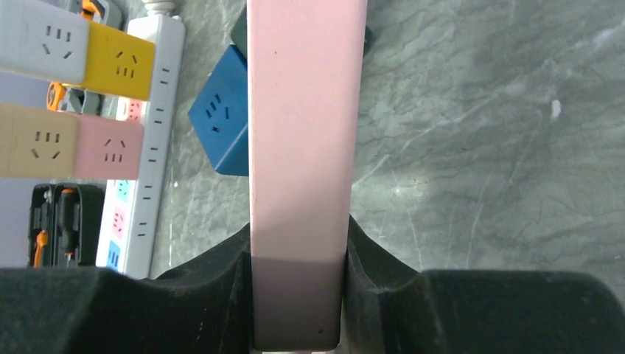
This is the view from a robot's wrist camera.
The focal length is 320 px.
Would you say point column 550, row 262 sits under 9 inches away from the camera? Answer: Yes.
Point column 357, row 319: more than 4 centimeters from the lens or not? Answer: Yes.
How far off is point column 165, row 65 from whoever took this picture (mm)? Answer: 333 millimeters from the camera.
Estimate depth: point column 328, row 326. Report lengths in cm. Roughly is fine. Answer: About 10 centimeters from the camera.
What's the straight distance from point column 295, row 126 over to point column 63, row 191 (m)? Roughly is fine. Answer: Around 0.60 meters.
